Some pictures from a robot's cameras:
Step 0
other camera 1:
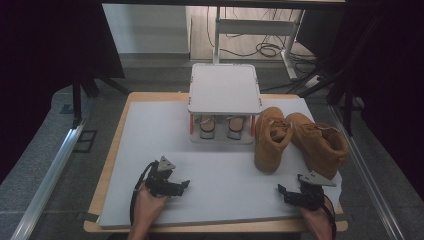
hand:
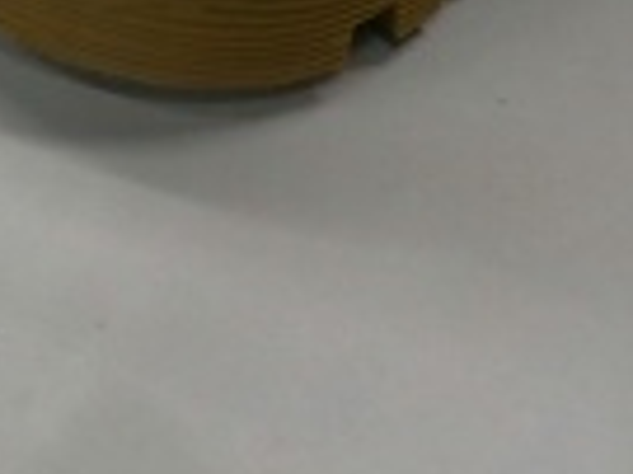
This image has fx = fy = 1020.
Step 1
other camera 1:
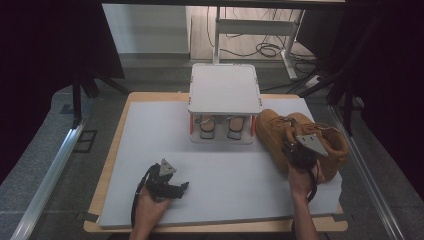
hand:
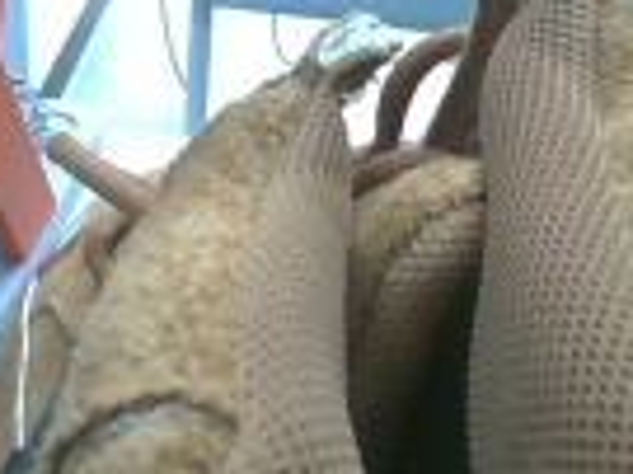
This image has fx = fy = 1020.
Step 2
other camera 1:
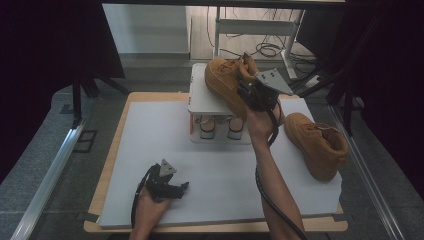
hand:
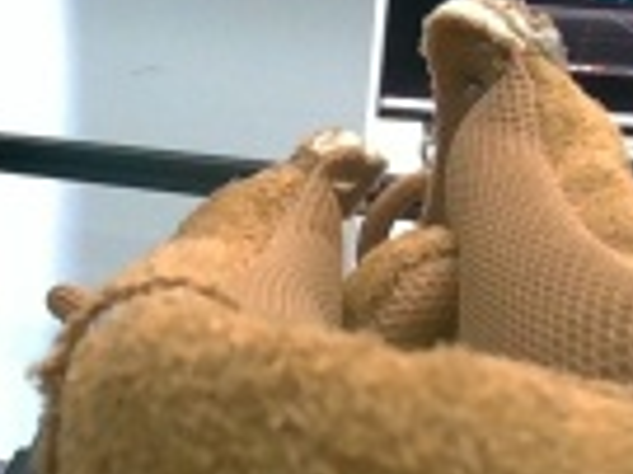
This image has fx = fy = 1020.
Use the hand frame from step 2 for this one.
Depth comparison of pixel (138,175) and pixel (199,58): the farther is pixel (199,58).
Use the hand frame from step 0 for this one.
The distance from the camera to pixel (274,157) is 13.6 cm.
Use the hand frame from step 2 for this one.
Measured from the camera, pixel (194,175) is 109.3 cm away.
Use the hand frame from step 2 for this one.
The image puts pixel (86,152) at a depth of 112.3 cm.
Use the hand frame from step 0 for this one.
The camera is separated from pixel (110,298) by 12.1 cm.
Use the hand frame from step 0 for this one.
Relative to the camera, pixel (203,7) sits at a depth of 12.6 cm.
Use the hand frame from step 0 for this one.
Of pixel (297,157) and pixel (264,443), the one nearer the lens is pixel (264,443).
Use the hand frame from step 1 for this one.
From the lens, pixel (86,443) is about 7.1 cm away.
